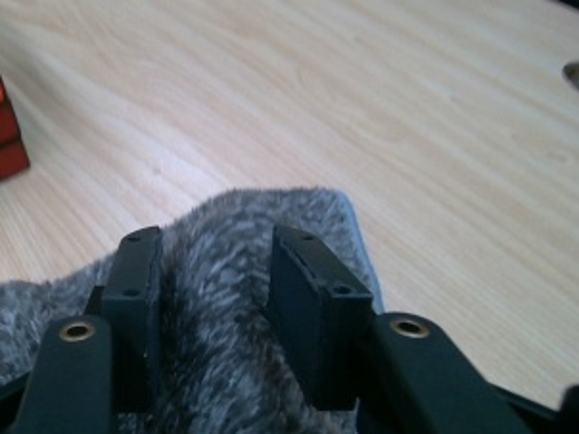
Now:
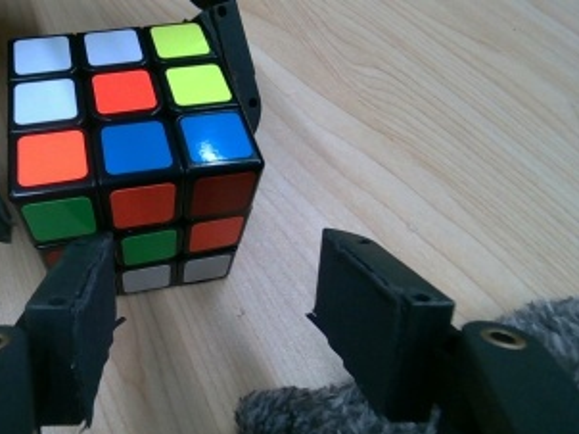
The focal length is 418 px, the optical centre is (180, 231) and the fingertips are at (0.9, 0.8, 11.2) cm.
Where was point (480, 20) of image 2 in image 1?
[238, 15]
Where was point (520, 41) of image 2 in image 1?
[267, 28]
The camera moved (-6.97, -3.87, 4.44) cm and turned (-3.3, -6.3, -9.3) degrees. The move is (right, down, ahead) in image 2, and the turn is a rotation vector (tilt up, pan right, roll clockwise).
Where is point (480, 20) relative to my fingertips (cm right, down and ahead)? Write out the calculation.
Match in image 1: (238, 15)
Lens distortion: small
Corrected for the turn = (238, 15) rotated by (3.3, 6.3, 9.3) degrees = (327, -6)
Shift in x = 327 - 480 = -153 px
Pixels from centre = 327 - 180 = 147 px
Depth = (focal length × move right - pixels from centre × move ahead) / shift = (418 × (-6.97) - 147 × 4.44) / (-153) = (-2913.46 - 652.68) / (-153) = -3566.14 / (-153) = 23.3 cm
Right of the camera ≈ 16.9 cm
Down from the camera ≈ -11.9 cm
Offset = (right, down, depth) - fingertips = (16.9, -11.9, 23.3) - (0.9, 0.8, 11.2) = (16.0, -12.7, 12.1) cm
Between the fingers? no
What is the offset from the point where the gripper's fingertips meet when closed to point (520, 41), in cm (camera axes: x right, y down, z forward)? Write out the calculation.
Match in image 1: (267, 28)
Lens distortion: small
Corrected for the turn = (267, 28) rotated by (3.3, 6.3, 9.3) degrees = (356, 12)
Shift in x = 356 - 520 = -164 px
Pixels from centre = 356 - 180 = 176 px
Depth = (focal length × move right - pixels from centre × move ahead) / shift = (418 × (-6.97) - 176 × 4.44) / (-164) = (-2913.46 - 781.44) / (-164) = -3694.9 / (-164) = 22.5 cm
Right of the camera ≈ 18.5 cm
Down from the camera ≈ -10.4 cm
Offset = (right, down, depth) - fingertips = (18.5, -10.4, 22.5) - (0.9, 0.8, 11.2) = (17.6, -11.2, 11.3) cm
Between the fingers? no
